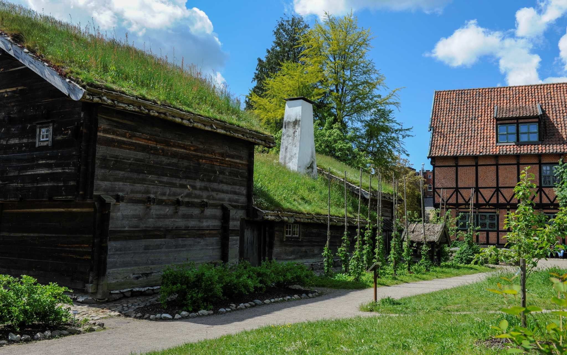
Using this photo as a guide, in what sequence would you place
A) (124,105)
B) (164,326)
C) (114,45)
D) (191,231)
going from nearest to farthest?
1. (164,326)
2. (124,105)
3. (191,231)
4. (114,45)

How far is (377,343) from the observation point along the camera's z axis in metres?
6.15

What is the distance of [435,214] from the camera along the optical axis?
83.2 ft

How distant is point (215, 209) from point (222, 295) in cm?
405

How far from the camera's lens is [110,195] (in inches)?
426

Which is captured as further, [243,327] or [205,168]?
[205,168]

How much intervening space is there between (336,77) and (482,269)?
21081 millimetres

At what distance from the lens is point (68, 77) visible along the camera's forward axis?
10125mm

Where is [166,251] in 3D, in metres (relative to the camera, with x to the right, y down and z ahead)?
(-3.11, 1.96, 12.20)

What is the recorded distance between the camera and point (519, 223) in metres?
6.38

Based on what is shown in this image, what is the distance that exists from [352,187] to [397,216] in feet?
9.17

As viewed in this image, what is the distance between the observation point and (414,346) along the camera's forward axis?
19.2ft

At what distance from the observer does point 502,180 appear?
87.6 feet

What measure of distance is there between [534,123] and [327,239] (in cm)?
1894

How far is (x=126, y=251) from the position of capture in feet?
36.5

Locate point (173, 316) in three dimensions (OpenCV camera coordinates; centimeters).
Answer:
(-218, 274, 909)

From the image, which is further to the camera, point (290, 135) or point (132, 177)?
point (290, 135)

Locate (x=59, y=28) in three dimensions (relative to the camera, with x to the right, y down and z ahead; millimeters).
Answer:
(-6972, -4623, 14242)

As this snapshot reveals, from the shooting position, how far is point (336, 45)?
35500 mm

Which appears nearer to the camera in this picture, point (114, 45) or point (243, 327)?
point (243, 327)

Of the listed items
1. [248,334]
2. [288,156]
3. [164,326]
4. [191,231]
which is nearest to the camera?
[248,334]

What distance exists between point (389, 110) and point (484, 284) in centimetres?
2646

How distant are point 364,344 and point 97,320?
17.4 feet
